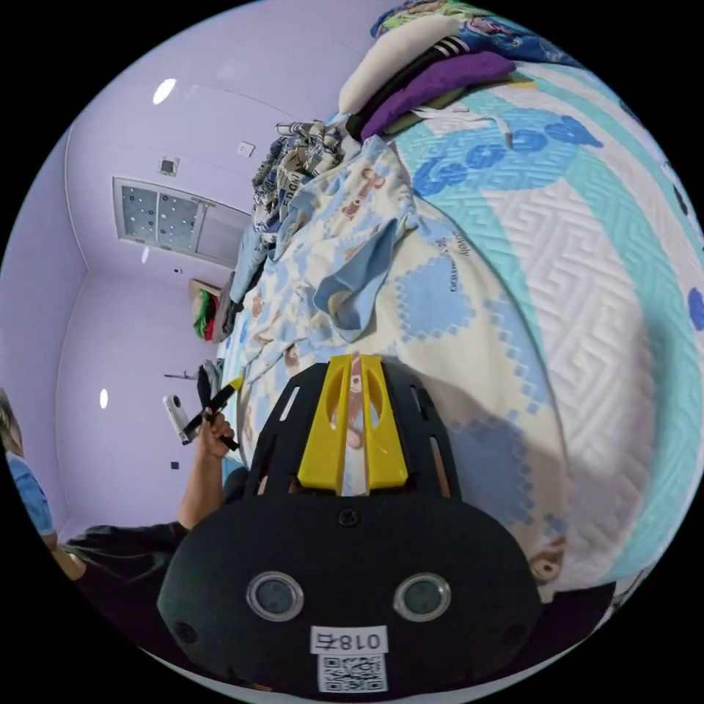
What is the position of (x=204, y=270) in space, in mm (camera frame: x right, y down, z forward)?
(-1612, -941, 1760)

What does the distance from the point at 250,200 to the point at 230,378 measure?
1.353m

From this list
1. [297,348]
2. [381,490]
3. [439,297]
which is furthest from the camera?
[297,348]

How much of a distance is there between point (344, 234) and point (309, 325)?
5.50 inches

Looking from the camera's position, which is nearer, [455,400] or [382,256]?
[455,400]

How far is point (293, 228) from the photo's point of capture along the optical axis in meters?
0.415

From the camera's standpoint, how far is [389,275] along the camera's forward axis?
186mm

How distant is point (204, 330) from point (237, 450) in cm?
211.6

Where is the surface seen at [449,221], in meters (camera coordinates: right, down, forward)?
(0.082, -0.120, 0.147)

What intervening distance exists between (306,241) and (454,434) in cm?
37.9

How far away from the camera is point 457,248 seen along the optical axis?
13.7 centimetres

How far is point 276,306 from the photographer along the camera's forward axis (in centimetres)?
37.7

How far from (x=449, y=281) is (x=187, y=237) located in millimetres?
2193

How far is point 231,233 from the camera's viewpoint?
140.2 cm

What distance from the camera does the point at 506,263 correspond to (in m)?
0.112

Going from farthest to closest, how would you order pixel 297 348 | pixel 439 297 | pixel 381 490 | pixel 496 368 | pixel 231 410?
pixel 231 410 > pixel 297 348 > pixel 439 297 > pixel 496 368 > pixel 381 490

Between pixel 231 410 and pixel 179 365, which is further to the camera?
pixel 179 365

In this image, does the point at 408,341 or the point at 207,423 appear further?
the point at 207,423

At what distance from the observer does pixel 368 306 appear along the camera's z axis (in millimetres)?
194

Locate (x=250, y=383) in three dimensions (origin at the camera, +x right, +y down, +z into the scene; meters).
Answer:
(-0.240, 0.055, 0.438)

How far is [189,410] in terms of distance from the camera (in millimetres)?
1948

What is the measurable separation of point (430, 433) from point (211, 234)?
211.3 centimetres

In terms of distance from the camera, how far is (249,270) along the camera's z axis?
1.894 ft
